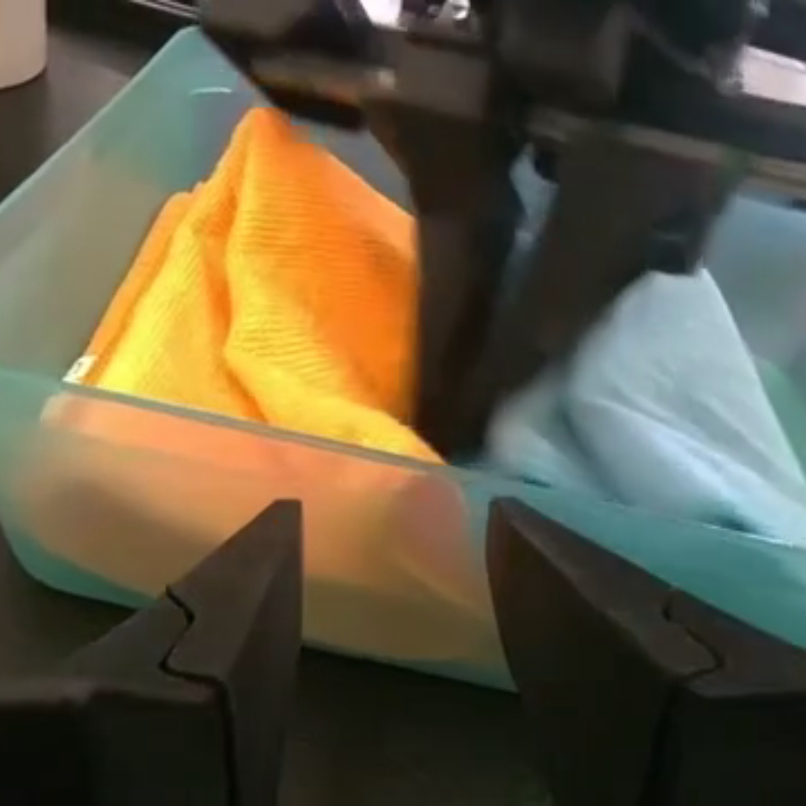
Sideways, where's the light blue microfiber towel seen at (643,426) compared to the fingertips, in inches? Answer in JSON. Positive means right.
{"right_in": 2.3}

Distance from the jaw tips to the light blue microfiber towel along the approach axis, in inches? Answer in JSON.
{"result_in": 2.1}

